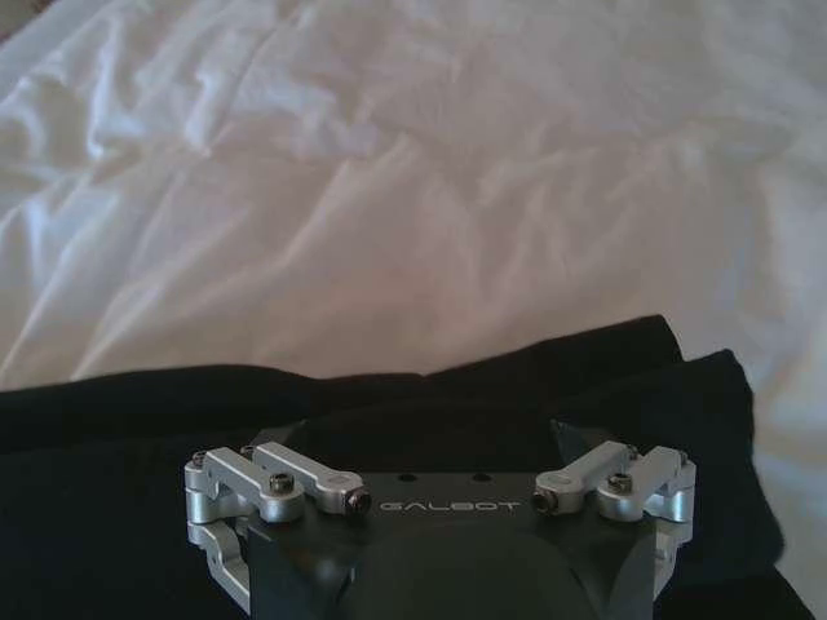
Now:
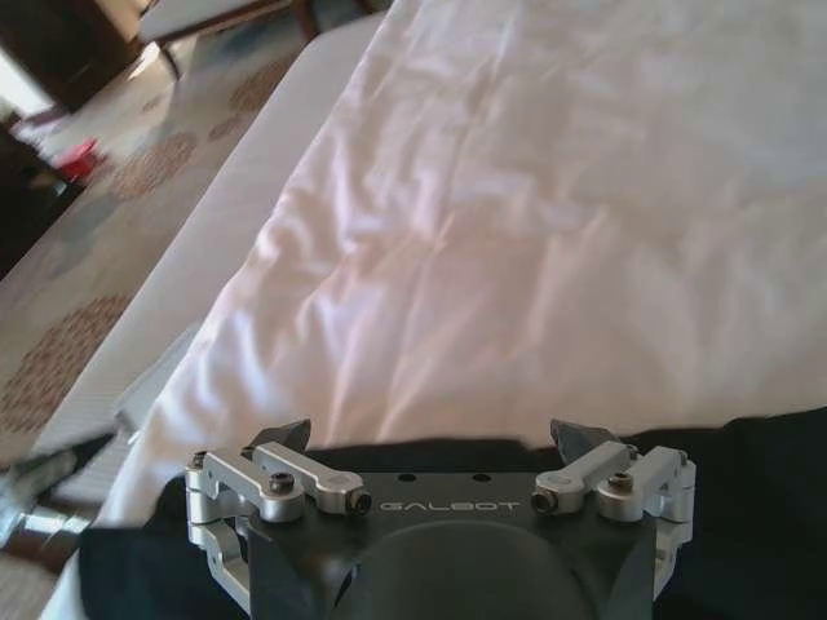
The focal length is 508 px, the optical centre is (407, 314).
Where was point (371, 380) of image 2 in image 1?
[74, 313]
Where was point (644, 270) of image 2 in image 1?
[434, 205]
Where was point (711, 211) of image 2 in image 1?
[514, 152]
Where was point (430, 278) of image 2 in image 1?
[182, 191]
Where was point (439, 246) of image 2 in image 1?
[206, 157]
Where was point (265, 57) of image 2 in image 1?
out of view
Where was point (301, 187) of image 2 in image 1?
[51, 75]
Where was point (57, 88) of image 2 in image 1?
out of view
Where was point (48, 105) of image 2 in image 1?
out of view
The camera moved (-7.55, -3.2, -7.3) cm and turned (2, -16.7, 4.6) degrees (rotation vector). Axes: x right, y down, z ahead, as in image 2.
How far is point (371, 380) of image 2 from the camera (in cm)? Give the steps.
In image 1: (74, 313)
Lens distortion: small
Without the rotation = (74, 313) rotated by (-2, 16.7, -4.6) degrees = (257, 348)
Parallax in x = 257 − 371 = -114 px
Pixels from centre = 257 − 407 = -150 px
Depth = (focal length × move right − pixels from centre × move ahead) ÷ parallax = (508 × (-7.55) − (-150) × (-7.3)) ÷ (-114) = (-3835.4 − 1095) ÷ (-114) = -4930.4 ÷ (-114) = 43.2 cm
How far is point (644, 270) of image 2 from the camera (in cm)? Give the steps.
In image 1: (434, 205)
Lens distortion: small
Without the rotation = (434, 205) rotated by (-2, 16.7, -4.6) degrees = (579, 210)
Parallax in x = 579 − 644 = -65 px
Pixels from centre = 579 − 407 = 172 px
Depth = (focal length × move right − pixels from centre × move ahead) ÷ parallax = (508 × (-7.55) − 172 × (-7.3)) ÷ (-65) = (-3835.4 − (-1255.6)) ÷ (-65) = -2579.8 ÷ (-65) = 39.7 cm
